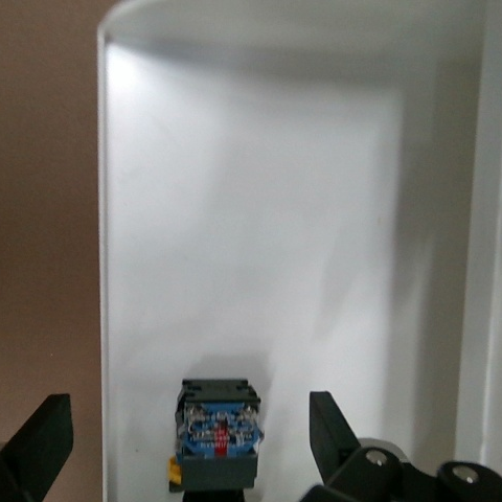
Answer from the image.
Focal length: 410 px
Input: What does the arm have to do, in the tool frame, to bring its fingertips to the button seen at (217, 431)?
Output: Right by 0.011 m, then down by 0.024 m, then forward by 0.018 m.
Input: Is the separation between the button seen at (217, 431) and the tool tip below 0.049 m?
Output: Yes.
